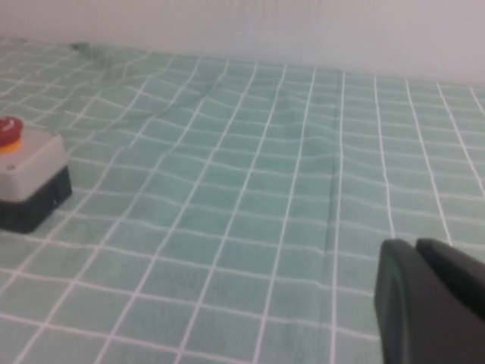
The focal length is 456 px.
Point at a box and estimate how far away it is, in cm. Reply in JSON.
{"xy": [30, 170], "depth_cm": 38.1}
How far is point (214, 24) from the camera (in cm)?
76.7
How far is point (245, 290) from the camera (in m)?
0.346
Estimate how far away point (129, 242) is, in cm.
39.0
